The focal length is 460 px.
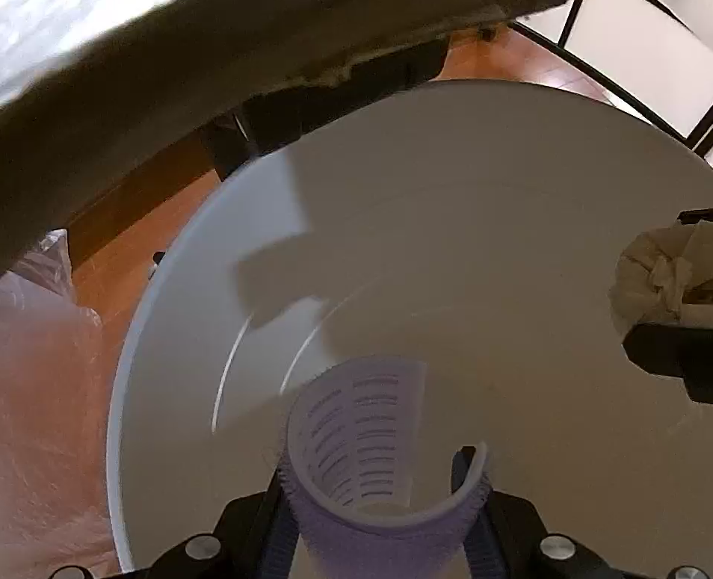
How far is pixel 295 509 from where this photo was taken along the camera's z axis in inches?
3.51

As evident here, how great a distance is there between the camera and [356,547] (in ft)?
0.268

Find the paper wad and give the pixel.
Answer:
[688, 278]

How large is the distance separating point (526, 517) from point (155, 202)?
1.269 meters

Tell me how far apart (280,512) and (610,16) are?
1.452 m

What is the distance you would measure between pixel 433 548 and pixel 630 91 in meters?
1.442

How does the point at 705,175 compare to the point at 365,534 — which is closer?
the point at 365,534

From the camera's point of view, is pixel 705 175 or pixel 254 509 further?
pixel 705 175

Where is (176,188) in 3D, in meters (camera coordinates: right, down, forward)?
(-0.491, -0.287, 1.178)

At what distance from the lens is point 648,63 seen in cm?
100.0

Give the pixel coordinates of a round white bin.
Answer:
(456, 202)

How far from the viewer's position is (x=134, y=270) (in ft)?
3.572

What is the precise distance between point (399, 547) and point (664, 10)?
4.589ft

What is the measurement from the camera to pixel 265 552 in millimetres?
73

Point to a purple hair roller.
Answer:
(367, 494)

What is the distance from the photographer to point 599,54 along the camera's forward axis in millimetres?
1111

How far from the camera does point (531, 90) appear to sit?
0.159 m

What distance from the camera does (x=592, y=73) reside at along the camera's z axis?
115.9 cm

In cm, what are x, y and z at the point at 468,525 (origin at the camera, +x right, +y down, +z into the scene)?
(2.4, 5.0, 8.7)
